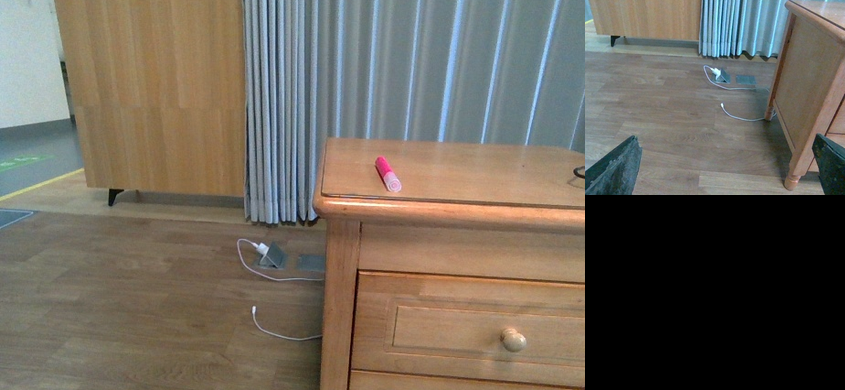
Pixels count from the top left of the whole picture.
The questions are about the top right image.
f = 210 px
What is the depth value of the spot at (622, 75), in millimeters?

1291mm

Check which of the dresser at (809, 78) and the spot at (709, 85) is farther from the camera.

the spot at (709, 85)

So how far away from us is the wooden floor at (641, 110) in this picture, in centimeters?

101.2cm

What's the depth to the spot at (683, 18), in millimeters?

1573mm

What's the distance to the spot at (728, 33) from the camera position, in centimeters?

152.5cm

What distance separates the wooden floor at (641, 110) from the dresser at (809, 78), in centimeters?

76.1cm

